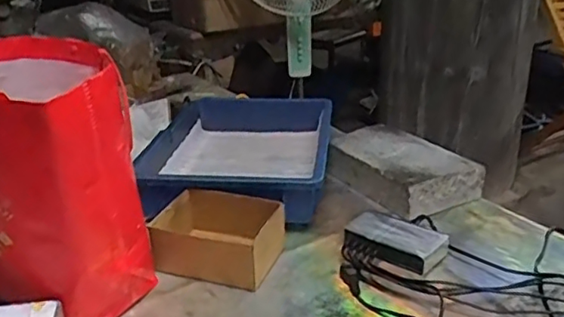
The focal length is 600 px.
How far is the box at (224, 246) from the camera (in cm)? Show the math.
Edge pixels: (150, 238), (285, 238)
Real size ≈ 18.3 cm
Apparent size = 285 − 150 = 135 px
Depth = focal length × real size ÷ apparent size = 600 × 18.3 ÷ 135 = 81.3 cm
